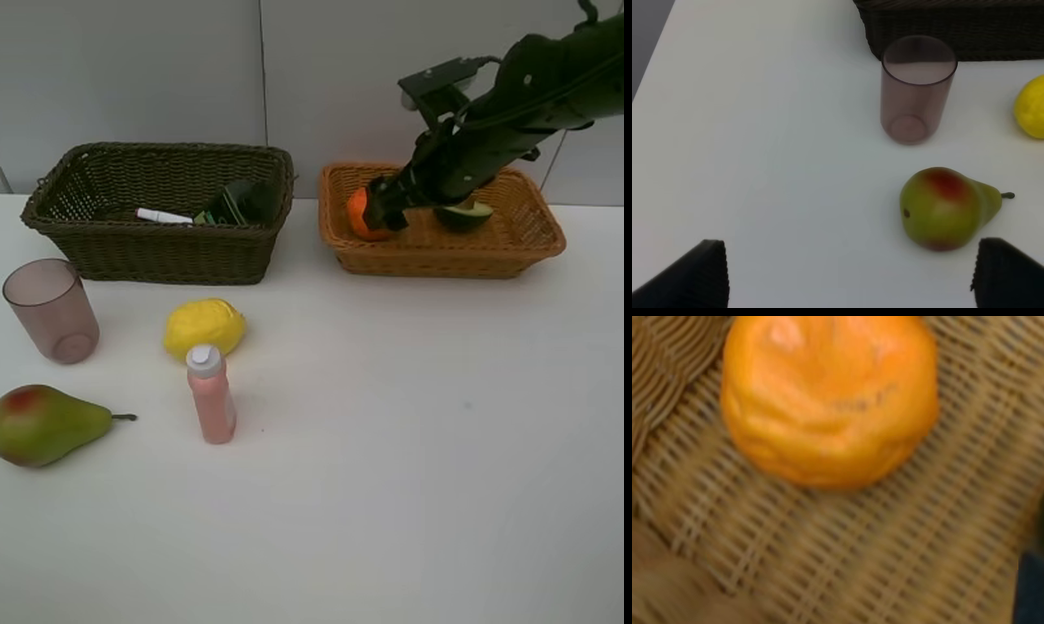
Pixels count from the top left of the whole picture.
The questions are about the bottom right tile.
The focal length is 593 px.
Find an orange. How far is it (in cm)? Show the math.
Pixel: (830, 379)
Edges: (722, 371), (937, 387)
Apparent span = √((937 - 722)² + (387 - 371)²) = 216 px
Real span ≈ 6.4 cm
Depth = focal length · real span / apparent span = 593 · 6.4 / 216 = 17.6 cm
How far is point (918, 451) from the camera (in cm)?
22.5
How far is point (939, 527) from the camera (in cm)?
21.7
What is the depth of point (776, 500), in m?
0.213
